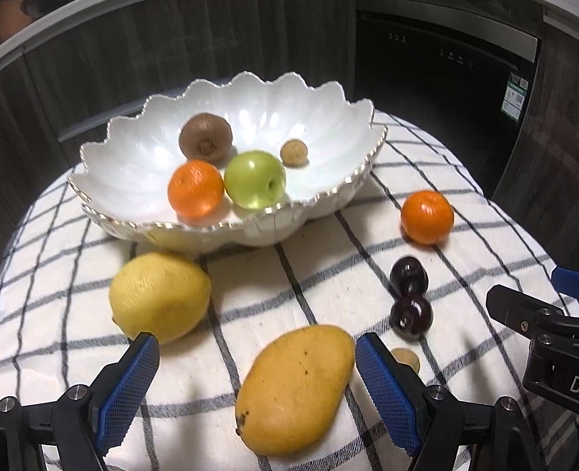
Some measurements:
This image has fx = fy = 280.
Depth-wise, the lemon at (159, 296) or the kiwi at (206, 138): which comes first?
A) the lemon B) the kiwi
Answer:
A
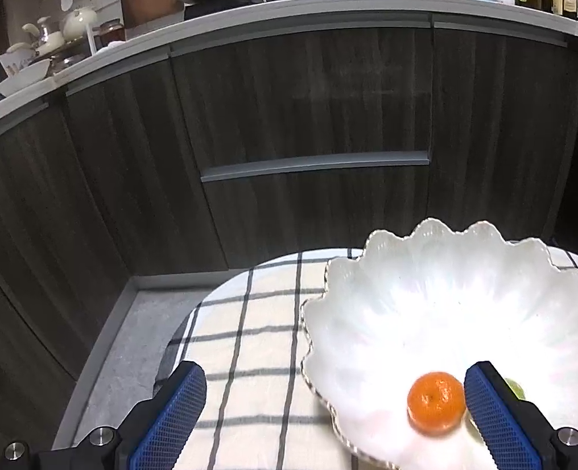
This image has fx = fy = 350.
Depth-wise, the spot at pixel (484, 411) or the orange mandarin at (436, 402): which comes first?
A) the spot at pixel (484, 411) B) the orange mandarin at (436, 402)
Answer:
A
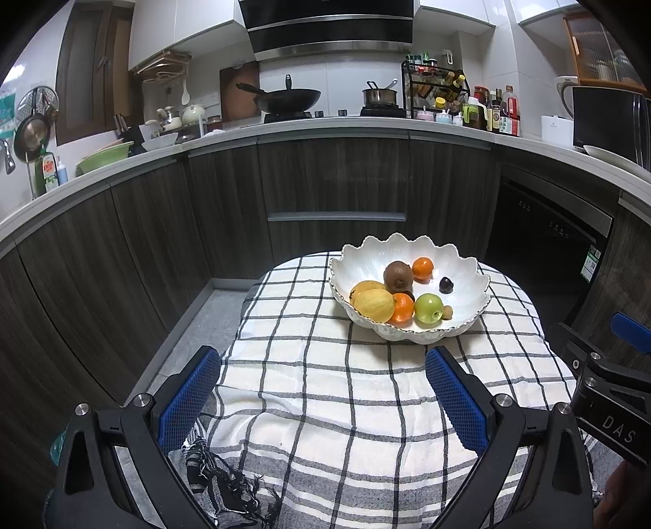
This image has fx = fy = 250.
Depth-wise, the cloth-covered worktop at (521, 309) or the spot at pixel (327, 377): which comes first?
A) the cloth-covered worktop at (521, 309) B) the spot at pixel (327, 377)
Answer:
B
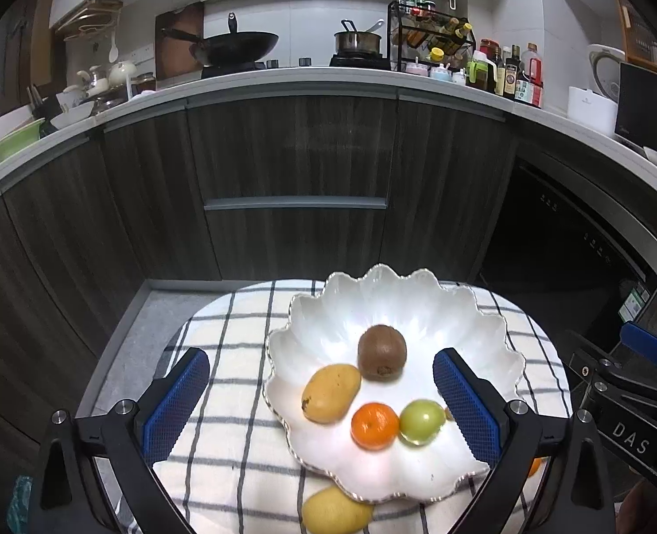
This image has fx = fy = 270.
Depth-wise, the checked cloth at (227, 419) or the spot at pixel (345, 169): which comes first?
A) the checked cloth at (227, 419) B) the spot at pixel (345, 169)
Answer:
A
